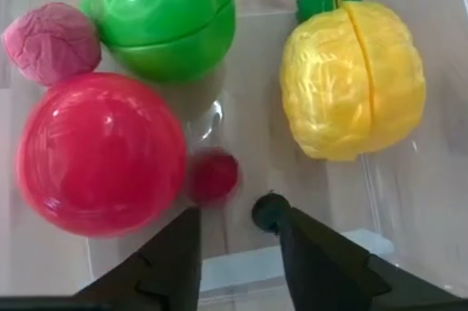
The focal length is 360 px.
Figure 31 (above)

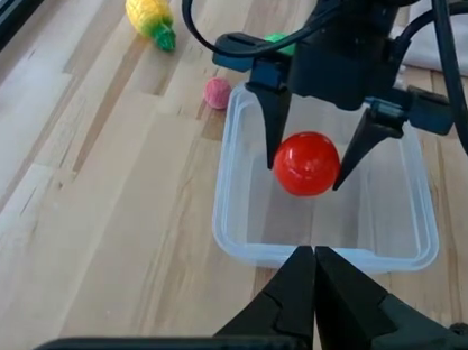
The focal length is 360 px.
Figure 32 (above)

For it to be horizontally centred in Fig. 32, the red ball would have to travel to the left.
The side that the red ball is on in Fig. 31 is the left.
